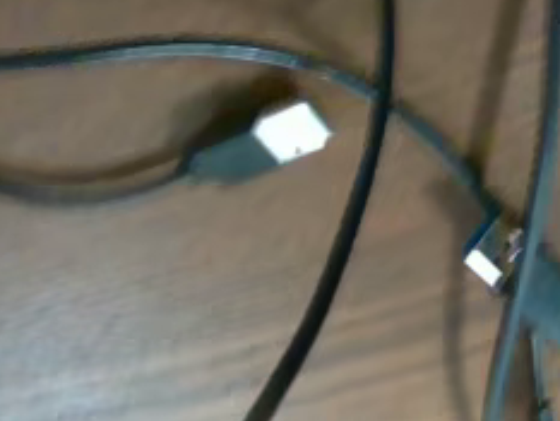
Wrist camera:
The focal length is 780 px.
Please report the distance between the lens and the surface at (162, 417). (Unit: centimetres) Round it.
24 cm.
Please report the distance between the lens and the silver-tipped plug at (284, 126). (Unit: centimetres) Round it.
17 cm.
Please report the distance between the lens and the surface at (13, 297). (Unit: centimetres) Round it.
23 cm.
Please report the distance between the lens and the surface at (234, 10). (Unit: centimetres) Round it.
17 cm.
